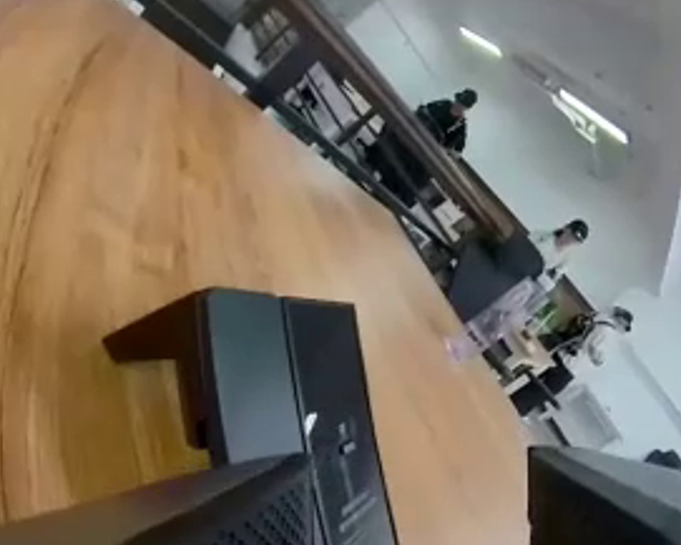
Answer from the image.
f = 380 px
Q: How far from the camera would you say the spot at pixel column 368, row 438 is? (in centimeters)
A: Somewhere near 22.2 centimeters.
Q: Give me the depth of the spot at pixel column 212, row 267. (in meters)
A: 0.336 meters.
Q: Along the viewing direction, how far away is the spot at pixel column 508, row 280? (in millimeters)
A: Approximately 1474 millimeters.
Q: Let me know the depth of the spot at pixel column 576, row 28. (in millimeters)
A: 3074 millimeters from the camera.
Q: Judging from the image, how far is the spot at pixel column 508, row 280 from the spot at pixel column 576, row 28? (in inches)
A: The distance is about 138.7 inches.
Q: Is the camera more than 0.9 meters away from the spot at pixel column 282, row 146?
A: No.
